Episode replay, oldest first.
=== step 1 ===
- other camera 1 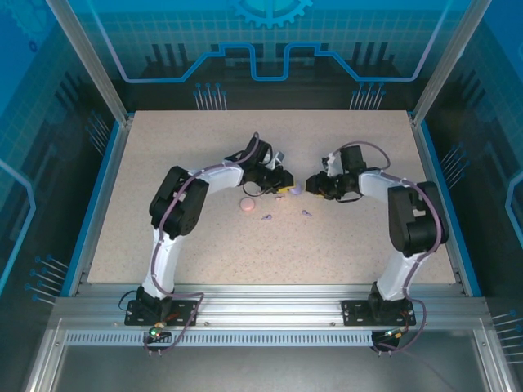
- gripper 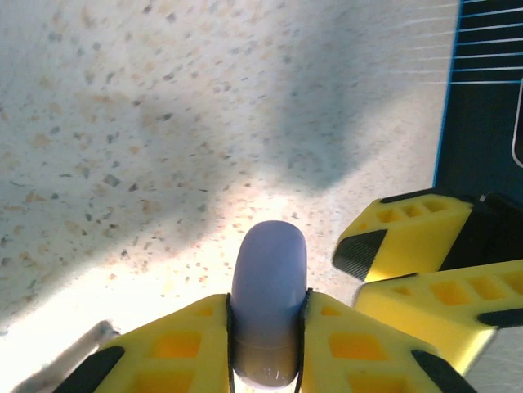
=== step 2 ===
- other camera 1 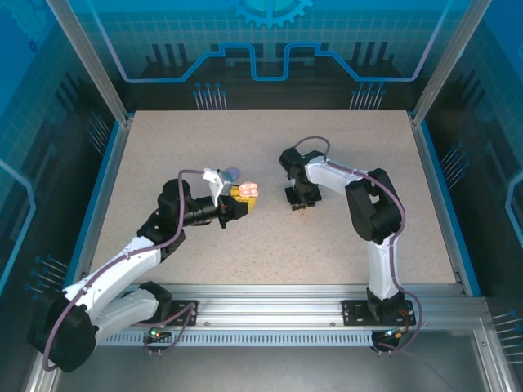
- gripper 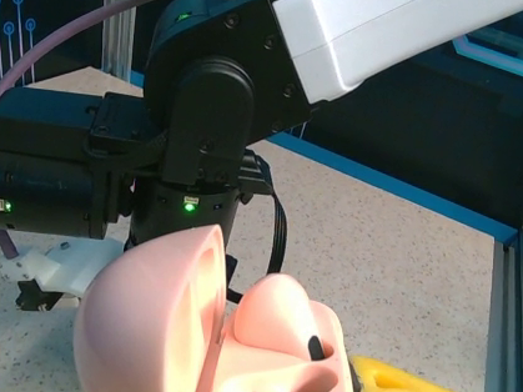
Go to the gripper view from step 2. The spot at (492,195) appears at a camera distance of 0.711 m.
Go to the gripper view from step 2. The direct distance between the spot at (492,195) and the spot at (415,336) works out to 0.337 m.
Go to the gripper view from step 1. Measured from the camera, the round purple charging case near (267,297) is 0.077 m away.
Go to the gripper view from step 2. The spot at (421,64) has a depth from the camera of 0.682 m.
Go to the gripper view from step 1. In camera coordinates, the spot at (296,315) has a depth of 0.079 m.
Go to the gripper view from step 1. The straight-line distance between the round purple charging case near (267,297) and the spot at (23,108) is 0.075 m.
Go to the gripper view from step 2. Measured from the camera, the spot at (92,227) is 0.241 m away.
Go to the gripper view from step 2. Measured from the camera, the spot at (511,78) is 0.640 m away.
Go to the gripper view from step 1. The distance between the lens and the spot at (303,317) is 0.076 m.
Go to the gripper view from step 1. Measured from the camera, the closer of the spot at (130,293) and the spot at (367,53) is the spot at (130,293).
